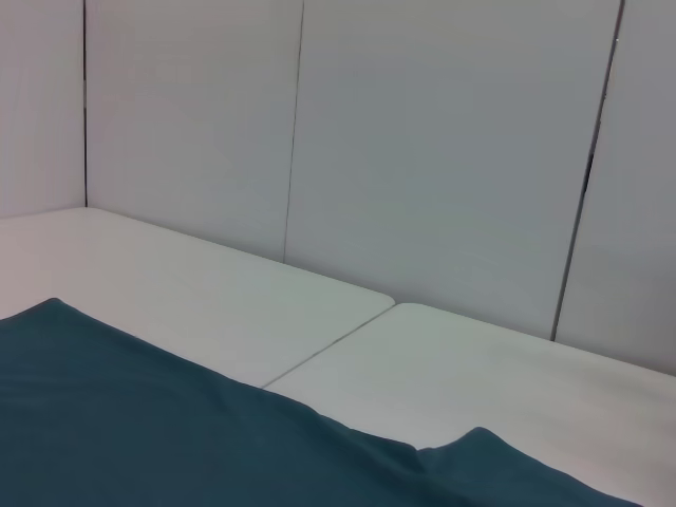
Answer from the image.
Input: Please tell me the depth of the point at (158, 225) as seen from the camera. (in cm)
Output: 105.1 centimetres.
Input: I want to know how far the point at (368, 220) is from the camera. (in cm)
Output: 86.8 centimetres or so.
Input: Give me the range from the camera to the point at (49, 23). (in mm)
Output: The depth is 975 millimetres.
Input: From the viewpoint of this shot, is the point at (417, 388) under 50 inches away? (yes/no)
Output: yes
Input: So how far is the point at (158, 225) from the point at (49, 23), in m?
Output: Estimated: 0.340 metres.
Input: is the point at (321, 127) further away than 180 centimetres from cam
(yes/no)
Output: no
